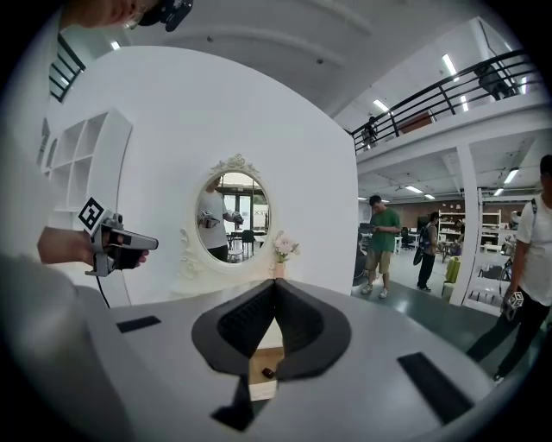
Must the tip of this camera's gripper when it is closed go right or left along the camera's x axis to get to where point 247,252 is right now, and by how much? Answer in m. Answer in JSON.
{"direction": "left", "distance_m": 0.179}

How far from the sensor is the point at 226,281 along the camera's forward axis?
0.72 meters

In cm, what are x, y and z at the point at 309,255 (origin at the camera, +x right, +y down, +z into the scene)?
(22.6, 26.0, 88.7)

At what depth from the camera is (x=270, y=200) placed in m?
0.79

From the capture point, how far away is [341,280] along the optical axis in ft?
3.33

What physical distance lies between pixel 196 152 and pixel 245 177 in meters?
0.34

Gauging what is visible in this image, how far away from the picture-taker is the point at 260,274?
78.6cm

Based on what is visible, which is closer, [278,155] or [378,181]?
[278,155]

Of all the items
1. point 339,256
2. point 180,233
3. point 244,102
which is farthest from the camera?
point 339,256

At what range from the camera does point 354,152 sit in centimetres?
106.8

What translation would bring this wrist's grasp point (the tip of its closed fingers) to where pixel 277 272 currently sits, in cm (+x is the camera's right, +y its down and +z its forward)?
(0.8, 27.1, 64.1)

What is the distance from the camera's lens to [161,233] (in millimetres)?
608

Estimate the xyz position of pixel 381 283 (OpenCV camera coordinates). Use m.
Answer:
(2.017, 1.261, 1.967)

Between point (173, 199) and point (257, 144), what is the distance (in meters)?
0.61

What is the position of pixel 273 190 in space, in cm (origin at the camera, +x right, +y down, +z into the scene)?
(-2.0, -17.4, 79.9)

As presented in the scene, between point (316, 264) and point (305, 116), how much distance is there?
1174mm

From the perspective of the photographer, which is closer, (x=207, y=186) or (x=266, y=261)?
(x=207, y=186)

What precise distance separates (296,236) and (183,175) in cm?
79.3

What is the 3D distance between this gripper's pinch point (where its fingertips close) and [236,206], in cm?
74.0

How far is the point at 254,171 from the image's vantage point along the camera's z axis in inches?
29.72

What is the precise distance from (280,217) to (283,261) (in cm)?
26.8

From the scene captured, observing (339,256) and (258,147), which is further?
(339,256)

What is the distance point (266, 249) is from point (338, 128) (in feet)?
4.02

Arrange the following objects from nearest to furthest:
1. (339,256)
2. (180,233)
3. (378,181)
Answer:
(180,233) < (339,256) < (378,181)

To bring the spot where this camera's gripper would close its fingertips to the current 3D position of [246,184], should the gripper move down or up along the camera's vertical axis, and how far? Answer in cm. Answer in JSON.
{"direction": "up", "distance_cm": 26.6}

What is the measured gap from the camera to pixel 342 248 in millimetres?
1001

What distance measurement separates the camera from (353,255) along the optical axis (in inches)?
41.56
